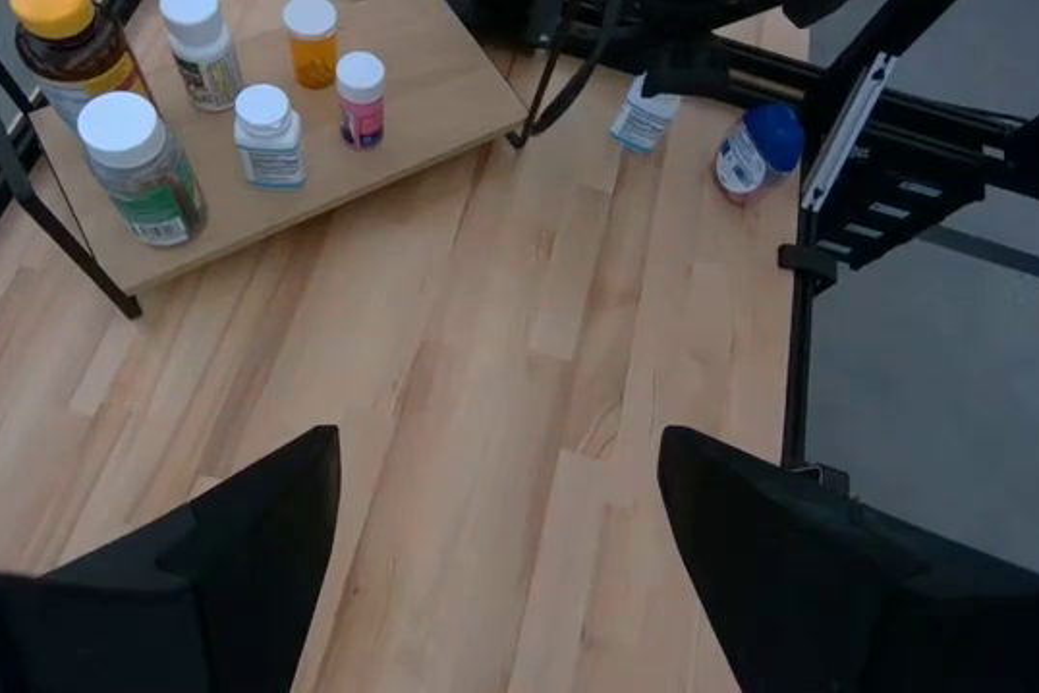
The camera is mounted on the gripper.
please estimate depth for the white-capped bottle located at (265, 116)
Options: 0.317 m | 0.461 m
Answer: 0.461 m
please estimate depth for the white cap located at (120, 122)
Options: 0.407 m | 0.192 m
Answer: 0.407 m
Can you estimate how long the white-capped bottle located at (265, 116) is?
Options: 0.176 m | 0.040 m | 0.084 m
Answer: 0.084 m
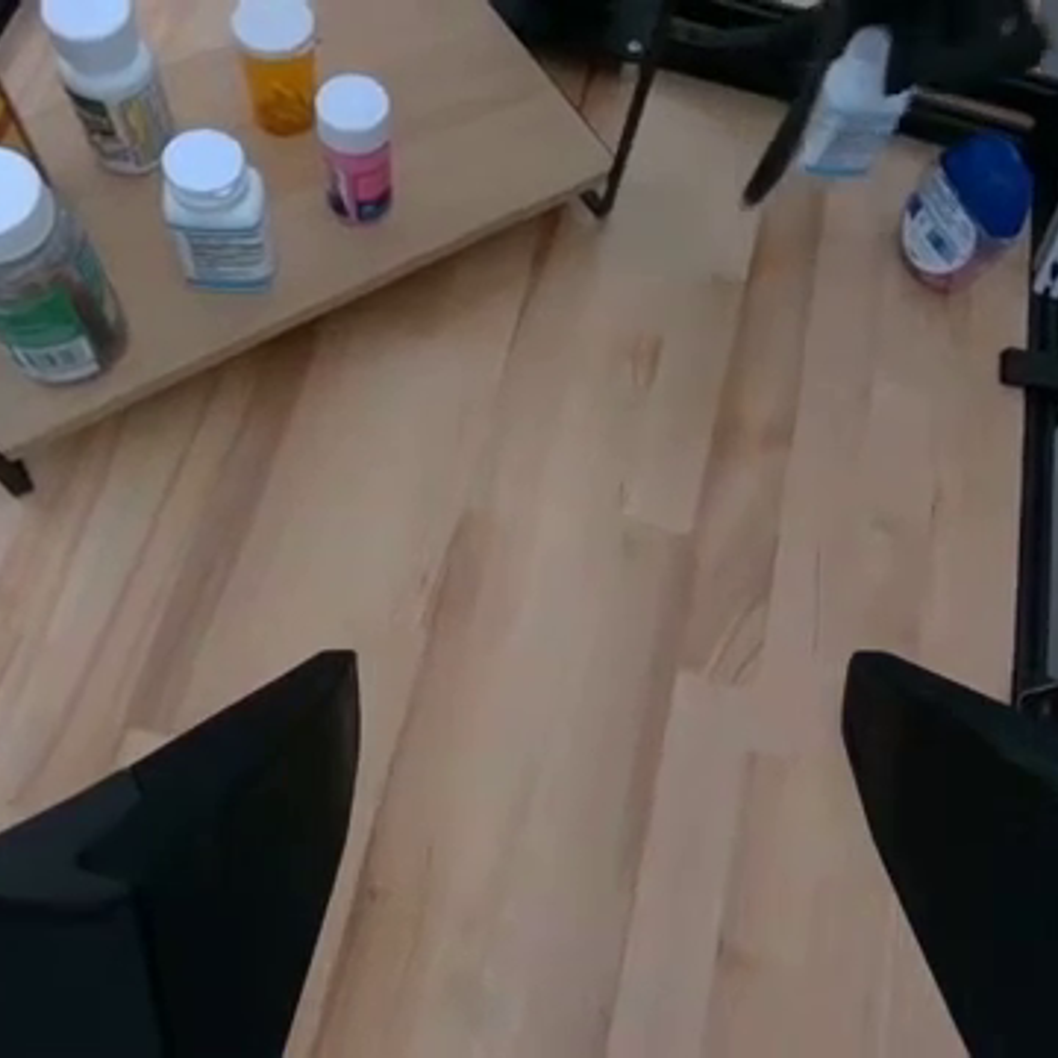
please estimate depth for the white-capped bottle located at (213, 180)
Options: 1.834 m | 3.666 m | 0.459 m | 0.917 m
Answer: 0.459 m
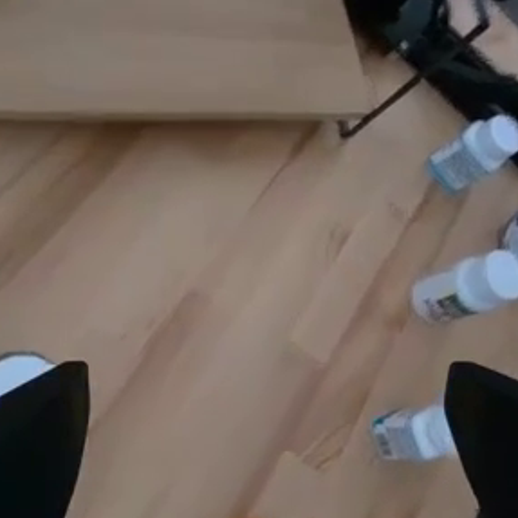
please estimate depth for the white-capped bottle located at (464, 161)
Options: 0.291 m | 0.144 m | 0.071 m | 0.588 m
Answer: 0.588 m
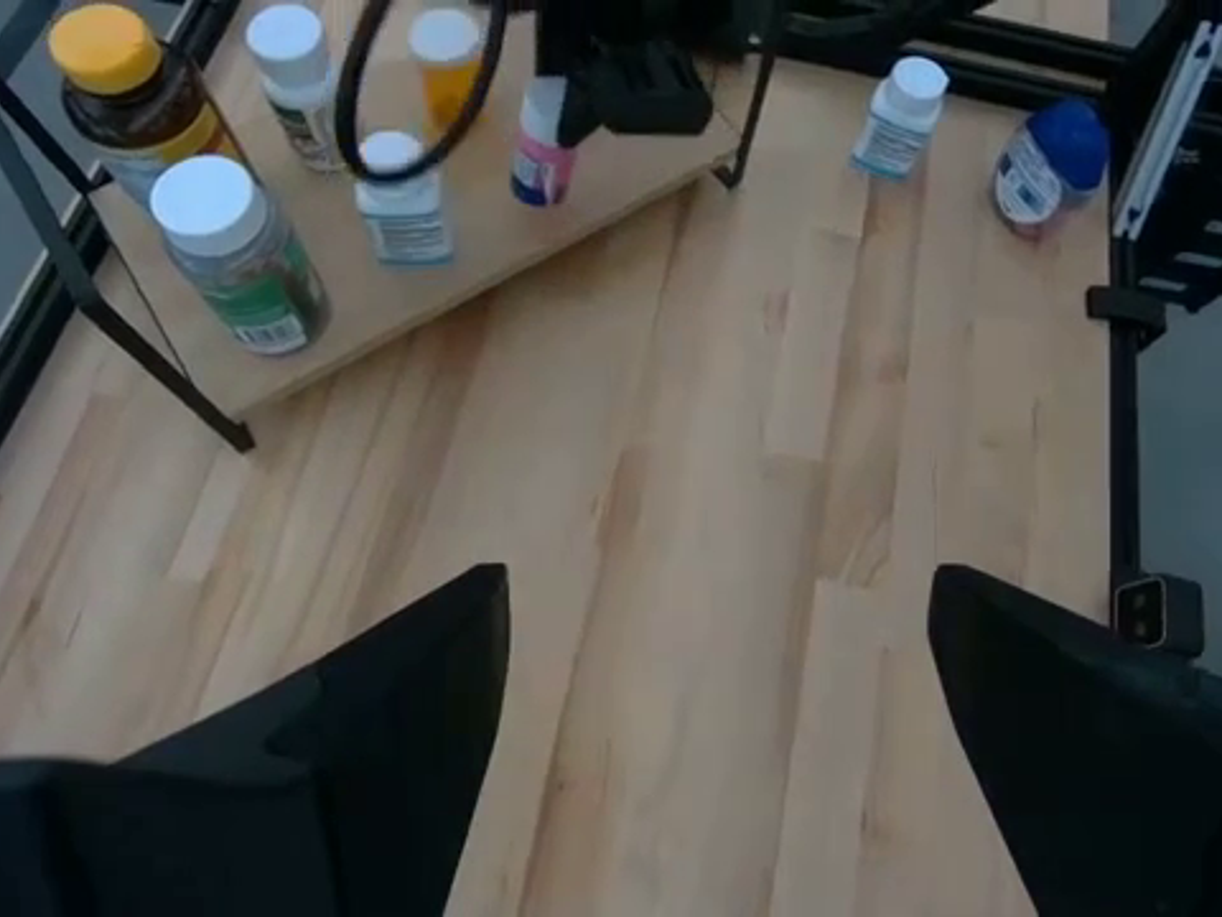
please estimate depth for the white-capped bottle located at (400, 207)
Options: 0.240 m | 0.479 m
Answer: 0.479 m
